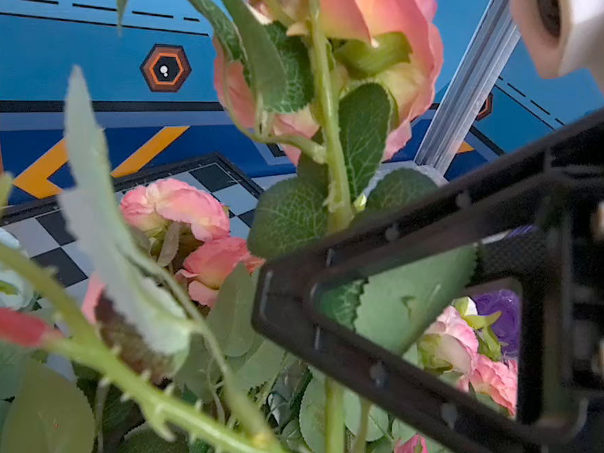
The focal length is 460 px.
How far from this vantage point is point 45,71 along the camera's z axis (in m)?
0.402

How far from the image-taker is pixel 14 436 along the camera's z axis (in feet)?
0.761

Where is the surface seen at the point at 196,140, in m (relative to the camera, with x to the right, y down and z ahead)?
(-0.112, -0.085, 0.523)

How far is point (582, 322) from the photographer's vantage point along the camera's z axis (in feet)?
0.232

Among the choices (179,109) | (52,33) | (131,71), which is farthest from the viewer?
(179,109)

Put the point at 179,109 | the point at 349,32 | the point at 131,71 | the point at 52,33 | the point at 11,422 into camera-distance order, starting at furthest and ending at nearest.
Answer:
the point at 179,109
the point at 131,71
the point at 52,33
the point at 11,422
the point at 349,32

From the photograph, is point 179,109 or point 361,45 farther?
point 179,109

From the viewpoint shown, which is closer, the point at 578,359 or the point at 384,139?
the point at 578,359

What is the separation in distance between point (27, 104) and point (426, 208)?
412mm

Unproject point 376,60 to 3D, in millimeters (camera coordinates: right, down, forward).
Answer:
(21, -43, 133)

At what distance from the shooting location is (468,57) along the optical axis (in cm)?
68.6

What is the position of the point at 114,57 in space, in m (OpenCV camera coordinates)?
(-0.158, -0.134, 0.425)

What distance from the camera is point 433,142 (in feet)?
2.502

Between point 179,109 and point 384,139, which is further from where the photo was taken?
point 179,109

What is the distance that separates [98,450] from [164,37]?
12.93 inches

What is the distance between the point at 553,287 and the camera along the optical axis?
0.076 metres

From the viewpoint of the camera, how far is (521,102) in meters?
0.662

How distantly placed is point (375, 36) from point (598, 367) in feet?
0.322

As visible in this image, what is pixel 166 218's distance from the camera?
32.2 centimetres

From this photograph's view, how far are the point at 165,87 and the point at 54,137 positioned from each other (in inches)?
4.17

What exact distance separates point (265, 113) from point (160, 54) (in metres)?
0.355

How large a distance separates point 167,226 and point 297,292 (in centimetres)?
23.9

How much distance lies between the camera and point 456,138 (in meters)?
0.739
